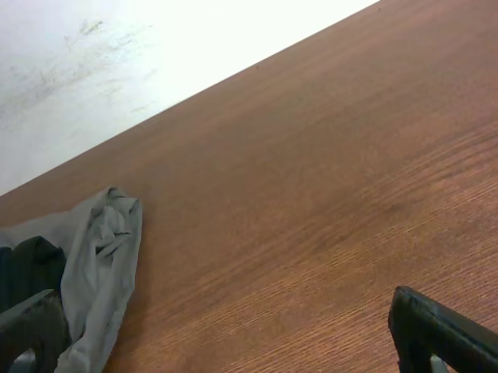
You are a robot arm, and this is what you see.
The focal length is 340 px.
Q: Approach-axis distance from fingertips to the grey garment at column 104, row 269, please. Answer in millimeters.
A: Roughly 172 millimeters
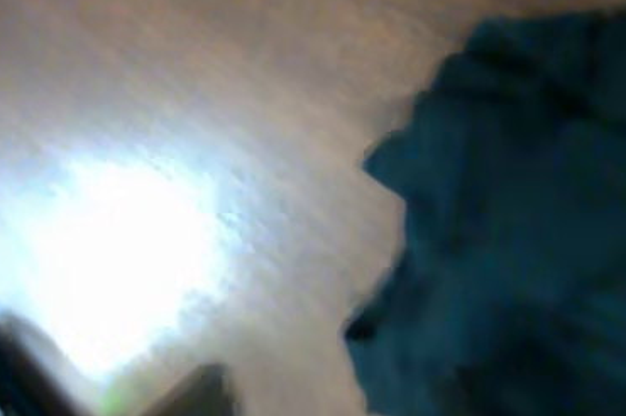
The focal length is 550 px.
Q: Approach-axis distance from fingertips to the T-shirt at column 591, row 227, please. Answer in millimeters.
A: Roughly 99 millimeters
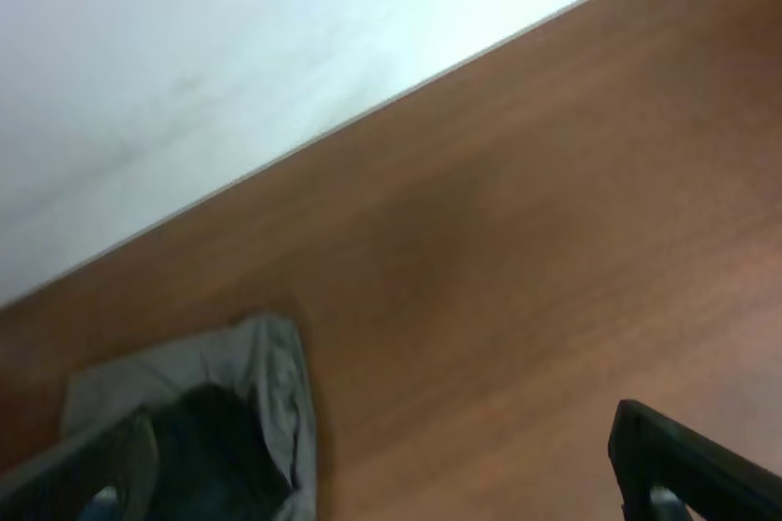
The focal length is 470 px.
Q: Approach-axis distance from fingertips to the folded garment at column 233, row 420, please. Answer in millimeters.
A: Roughly 277 millimeters
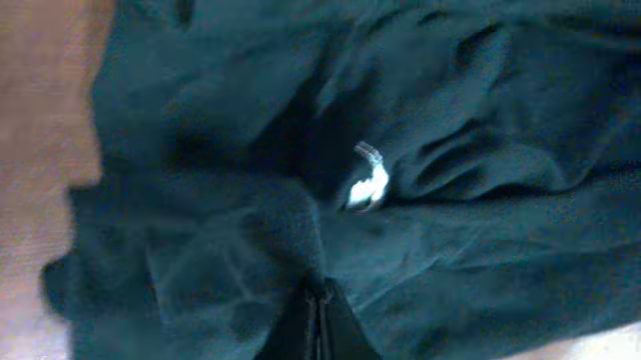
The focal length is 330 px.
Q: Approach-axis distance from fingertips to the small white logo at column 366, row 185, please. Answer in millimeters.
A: Roughly 60 millimeters
